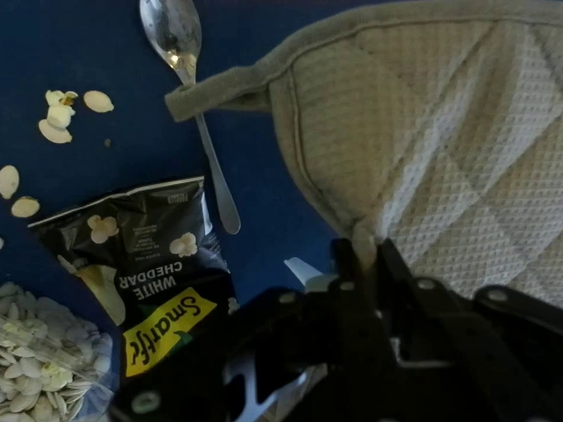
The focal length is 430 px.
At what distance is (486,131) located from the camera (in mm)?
177

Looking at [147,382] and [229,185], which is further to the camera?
[229,185]

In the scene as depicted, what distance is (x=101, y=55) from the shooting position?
272 millimetres

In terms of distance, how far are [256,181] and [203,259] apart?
71mm

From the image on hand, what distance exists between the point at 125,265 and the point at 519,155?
0.799 ft

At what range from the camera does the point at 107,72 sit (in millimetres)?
277

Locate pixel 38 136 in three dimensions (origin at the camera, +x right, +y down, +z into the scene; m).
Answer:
(-0.161, -0.049, 0.286)

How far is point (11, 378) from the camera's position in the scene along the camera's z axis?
31.6 centimetres

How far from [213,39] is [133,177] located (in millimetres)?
110

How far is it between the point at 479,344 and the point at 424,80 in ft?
0.35

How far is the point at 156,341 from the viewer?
0.925 ft

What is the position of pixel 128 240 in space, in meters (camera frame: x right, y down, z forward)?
(-0.104, 0.020, 0.294)

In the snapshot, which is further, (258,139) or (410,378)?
(258,139)

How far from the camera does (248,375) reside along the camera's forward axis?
104mm

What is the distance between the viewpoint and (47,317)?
319 mm

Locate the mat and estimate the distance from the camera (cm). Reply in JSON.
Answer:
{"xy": [484, 152], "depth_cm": 17.9}

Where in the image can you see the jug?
(308, 275)

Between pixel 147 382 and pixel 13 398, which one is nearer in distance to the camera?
pixel 147 382

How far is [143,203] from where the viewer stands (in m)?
0.29
